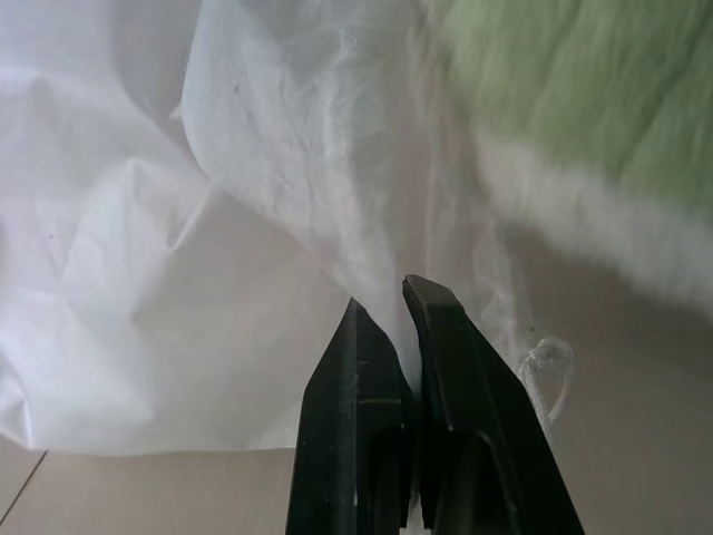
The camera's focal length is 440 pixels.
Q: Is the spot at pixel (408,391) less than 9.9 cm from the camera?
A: yes
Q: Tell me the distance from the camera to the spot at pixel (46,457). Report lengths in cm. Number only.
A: 18.7
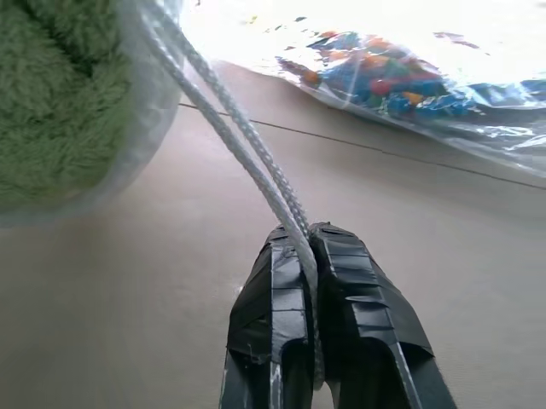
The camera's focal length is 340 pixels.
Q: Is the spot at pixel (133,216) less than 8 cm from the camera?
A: no
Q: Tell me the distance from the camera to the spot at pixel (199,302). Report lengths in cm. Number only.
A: 13.6
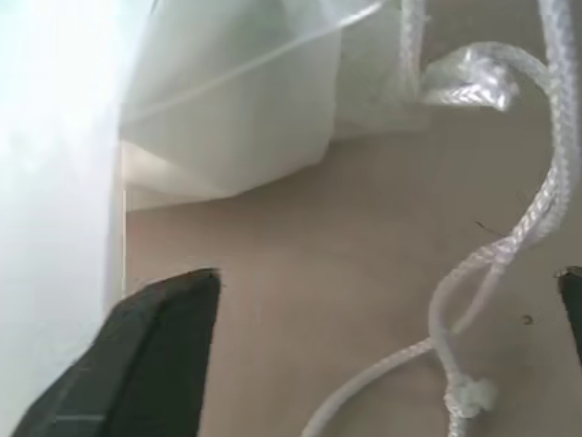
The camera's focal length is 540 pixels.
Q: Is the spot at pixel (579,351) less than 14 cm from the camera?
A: yes
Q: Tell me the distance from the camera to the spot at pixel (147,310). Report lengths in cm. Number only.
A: 7.6
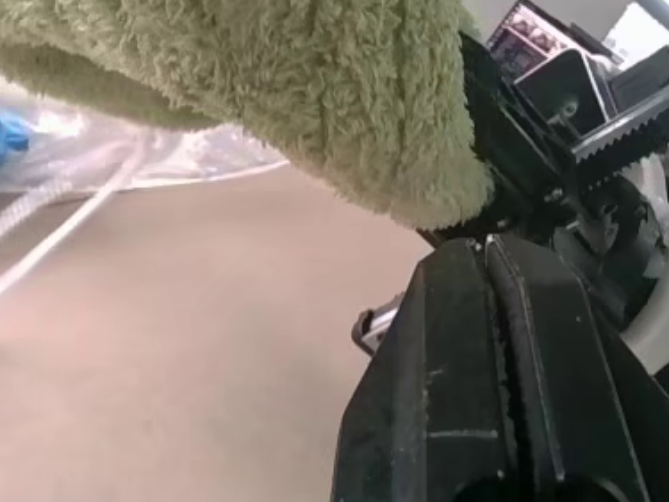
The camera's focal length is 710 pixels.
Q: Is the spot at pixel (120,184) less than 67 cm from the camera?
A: yes
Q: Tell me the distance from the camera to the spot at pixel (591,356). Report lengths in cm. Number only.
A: 6.4
